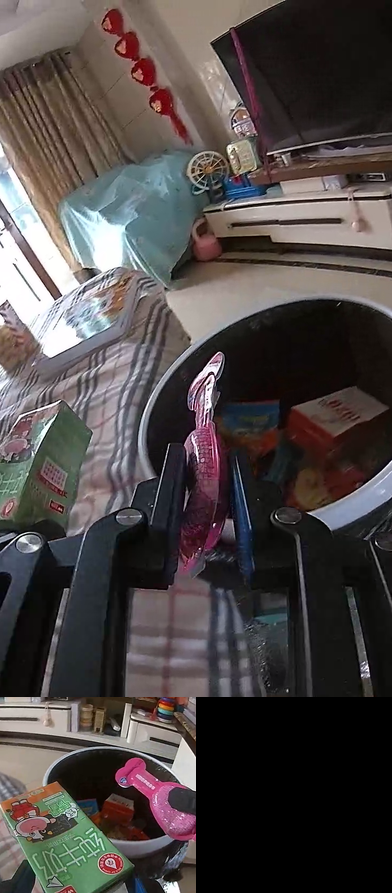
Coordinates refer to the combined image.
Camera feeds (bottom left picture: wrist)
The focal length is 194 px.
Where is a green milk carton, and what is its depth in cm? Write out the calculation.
Pixel: (69, 846)
Opposite edges: (29, 863), (97, 827)
Size in pixels = √((97 - 29)² + (863 - 827)²) = 77 px
True size ≈ 4.2 cm
Depth = focal length × true size / size in pixels = 194 × 4.2 / 77 = 10.6 cm
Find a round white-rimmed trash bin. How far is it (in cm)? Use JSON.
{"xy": [56, 764], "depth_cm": 27.0}
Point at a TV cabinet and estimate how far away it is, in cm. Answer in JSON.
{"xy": [24, 714], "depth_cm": 123.9}
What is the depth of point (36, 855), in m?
0.10
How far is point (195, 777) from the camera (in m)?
0.70
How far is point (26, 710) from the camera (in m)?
1.21
